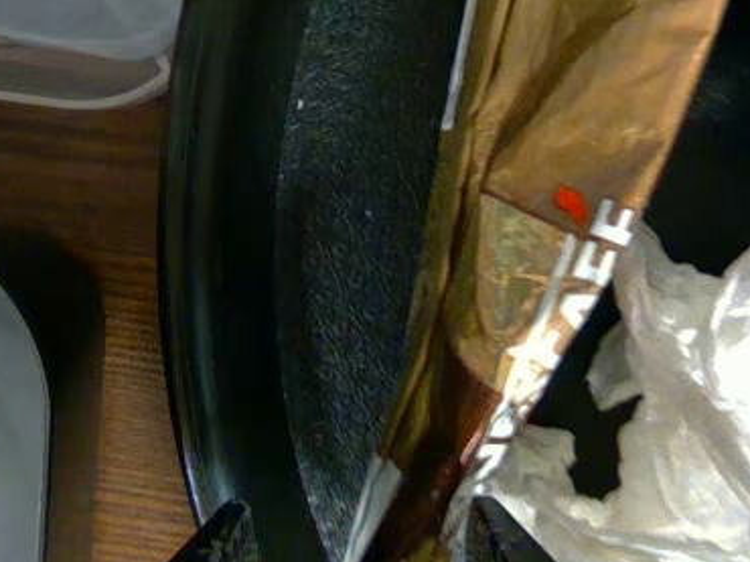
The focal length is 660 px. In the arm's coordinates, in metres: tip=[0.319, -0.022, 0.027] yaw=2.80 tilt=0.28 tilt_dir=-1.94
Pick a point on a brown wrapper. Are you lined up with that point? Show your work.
Brown wrapper: pixel (601, 3)
Spot straight below the gripper: (362, 508)
Error right in the picture ≈ 0.033 m
Error up in the picture ≈ 0.075 m
Picture right, in the arm's axes = (cos(yaw), sin(yaw)) = (cos(2.80), sin(2.80)) = (-0.942, 0.335)
Picture up, in the arm's axes = (-sin(yaw), cos(yaw)) = (-0.335, -0.942)
Move = error right × picture right + error up × picture up = 0.033 × (-0.942, 0.335) + 0.075 × (-0.335, -0.942) = (-0.056, -0.060) m
New position = tip + move = (0.319, -0.022) + (-0.056, -0.060) = (0.263, -0.082) m
Length of the move = √((-0.056)² + (-0.060)²) = 0.082 m
Lined up (within 0.02 m)? 0.082 ≥ 0.02, so no
